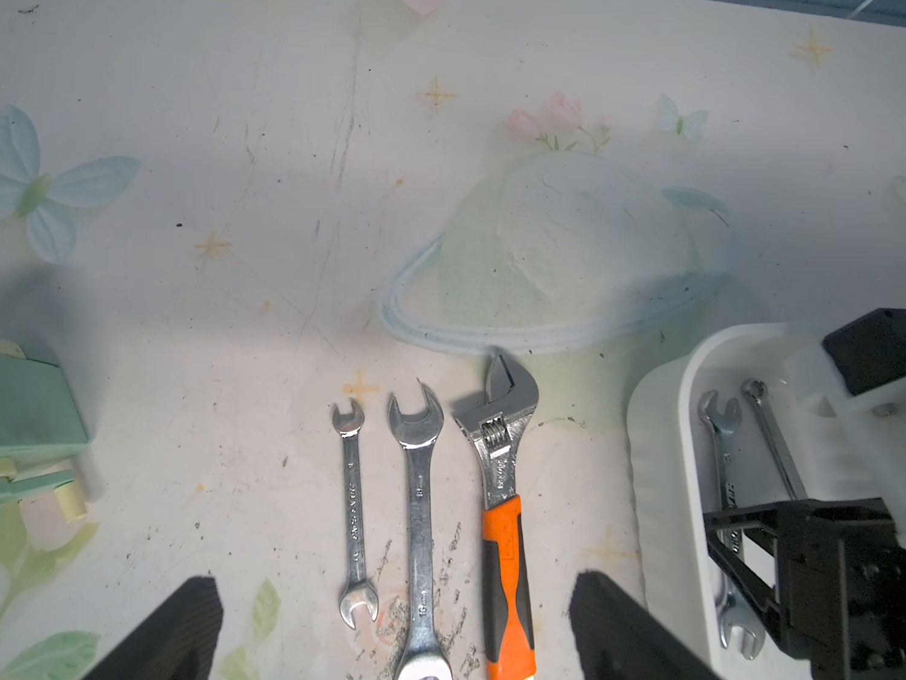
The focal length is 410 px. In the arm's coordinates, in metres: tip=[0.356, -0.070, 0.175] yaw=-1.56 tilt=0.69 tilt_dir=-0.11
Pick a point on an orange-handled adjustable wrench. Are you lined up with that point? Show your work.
Orange-handled adjustable wrench: pixel (501, 494)
Going straight down, the gripper lands at: (370, 492)
Gap right in the picture ≈ 0.080 m
Gap up in the picture ≈ -0.002 m
Picture right, in the arm's axes = (cos(yaw), sin(yaw)) = (cos(-1.56), sin(-1.56)) = (0.011, -1.000)
Picture up, in the arm's axes = (-sin(yaw), cos(yaw)) = (1.000, 0.011)
Move = gap right · picture right + gap up · picture up = 0.080 · (0.011, -1.000) + (-0.002) · (1.000, 0.011) = (-0.001, -0.080) m
Target = tip + move = (0.356, -0.070) + (-0.001, -0.080) = (0.355, -0.150) m
Length of the move = √((-0.001)² + (-0.080)²) = 0.080 m
Lined up (within 0.02 m)? 0.080 ≥ 0.02, so no
